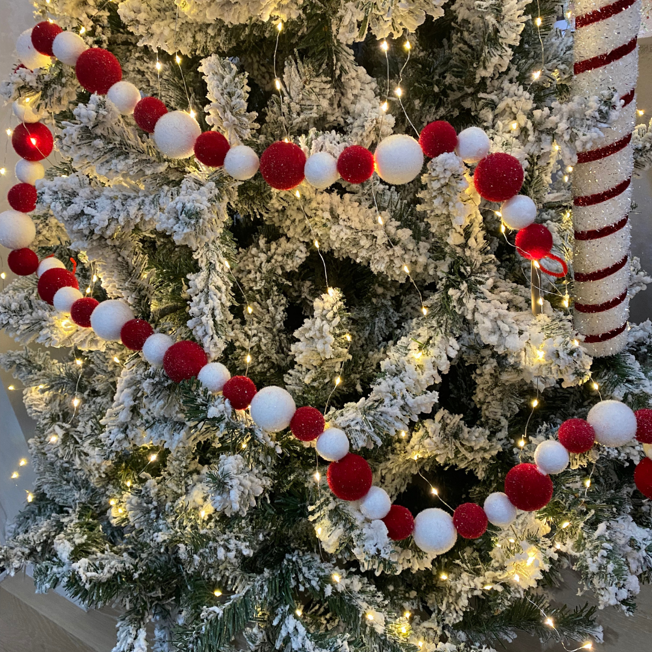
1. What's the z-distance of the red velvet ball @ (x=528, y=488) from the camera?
0.625 m.
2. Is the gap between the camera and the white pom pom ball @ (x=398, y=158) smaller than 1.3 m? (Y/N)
Y.
